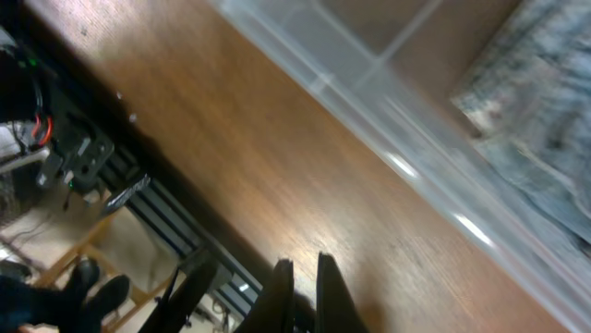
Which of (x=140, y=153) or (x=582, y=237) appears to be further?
(x=140, y=153)

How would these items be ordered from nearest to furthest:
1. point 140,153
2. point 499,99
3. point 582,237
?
1. point 499,99
2. point 582,237
3. point 140,153

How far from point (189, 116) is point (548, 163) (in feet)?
0.975

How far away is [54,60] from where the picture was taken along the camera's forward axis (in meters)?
0.281

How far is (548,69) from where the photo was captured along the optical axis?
7.94 inches

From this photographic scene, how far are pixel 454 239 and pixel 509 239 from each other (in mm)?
43

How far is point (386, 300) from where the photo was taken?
30.9 centimetres

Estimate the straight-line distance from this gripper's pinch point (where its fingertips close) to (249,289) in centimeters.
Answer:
26.9

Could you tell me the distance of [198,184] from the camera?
0.309m

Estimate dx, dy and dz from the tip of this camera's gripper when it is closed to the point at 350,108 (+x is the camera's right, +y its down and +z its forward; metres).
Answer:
(0.047, -0.081, 0.149)

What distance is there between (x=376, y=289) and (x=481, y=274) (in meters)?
0.098

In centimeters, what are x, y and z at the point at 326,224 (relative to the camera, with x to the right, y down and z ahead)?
(3.3, 5.7, 29.0)

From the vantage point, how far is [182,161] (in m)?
0.303

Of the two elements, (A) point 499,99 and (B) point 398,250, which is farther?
(B) point 398,250

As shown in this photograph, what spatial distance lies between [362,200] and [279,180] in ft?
0.259

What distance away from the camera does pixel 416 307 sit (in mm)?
304

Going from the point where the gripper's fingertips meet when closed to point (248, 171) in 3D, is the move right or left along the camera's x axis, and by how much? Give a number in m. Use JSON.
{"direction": "left", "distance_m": 0.042}

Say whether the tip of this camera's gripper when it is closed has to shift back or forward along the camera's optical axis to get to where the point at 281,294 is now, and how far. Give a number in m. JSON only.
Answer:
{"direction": "back", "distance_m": 0.025}

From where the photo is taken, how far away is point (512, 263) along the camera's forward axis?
0.262 meters

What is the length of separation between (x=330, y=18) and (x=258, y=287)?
10.96 inches

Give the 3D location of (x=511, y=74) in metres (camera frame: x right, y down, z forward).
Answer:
(0.153, -0.064, 0.208)

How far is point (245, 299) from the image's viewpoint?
0.345 meters

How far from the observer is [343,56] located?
0.756ft

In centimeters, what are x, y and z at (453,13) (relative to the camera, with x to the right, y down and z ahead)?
(11.0, -10.4, 20.3)

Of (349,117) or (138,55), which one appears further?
(138,55)

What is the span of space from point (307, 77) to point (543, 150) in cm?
18.5

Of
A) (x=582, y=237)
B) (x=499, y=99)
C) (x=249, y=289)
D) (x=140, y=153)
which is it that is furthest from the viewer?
(x=249, y=289)
